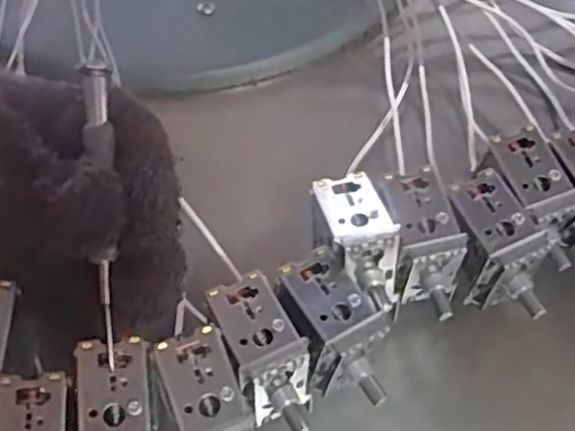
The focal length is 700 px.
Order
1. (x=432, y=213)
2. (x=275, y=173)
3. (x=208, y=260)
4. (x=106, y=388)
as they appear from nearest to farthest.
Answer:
(x=106, y=388) < (x=432, y=213) < (x=208, y=260) < (x=275, y=173)

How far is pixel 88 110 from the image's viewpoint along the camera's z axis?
0.229 meters

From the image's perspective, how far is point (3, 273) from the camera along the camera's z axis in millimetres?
239

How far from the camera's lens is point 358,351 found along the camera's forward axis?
0.742 feet

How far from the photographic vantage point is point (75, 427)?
0.218m

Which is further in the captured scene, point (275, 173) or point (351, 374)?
point (275, 173)

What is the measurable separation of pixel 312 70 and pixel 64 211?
19.0cm

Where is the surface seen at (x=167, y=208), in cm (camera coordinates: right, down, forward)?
(-3.8, -0.2, 22.0)

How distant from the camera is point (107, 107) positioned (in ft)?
0.760

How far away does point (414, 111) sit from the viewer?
352 mm

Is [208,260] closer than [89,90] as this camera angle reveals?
No

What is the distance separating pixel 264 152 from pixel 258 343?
0.134m

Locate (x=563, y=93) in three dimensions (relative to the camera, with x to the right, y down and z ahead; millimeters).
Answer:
(142, -63, 352)

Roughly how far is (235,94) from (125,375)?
175 millimetres

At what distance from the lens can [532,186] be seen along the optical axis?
25.7 cm

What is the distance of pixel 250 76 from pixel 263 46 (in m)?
0.018

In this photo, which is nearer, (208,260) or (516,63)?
(208,260)

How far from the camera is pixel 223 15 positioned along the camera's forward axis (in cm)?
36.7

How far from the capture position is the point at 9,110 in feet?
0.732

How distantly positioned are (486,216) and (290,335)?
0.084 meters

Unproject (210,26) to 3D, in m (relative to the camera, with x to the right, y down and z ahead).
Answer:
(-0.040, -0.099, 0.365)

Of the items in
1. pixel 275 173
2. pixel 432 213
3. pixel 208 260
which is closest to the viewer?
pixel 432 213

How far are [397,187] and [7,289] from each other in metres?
0.142
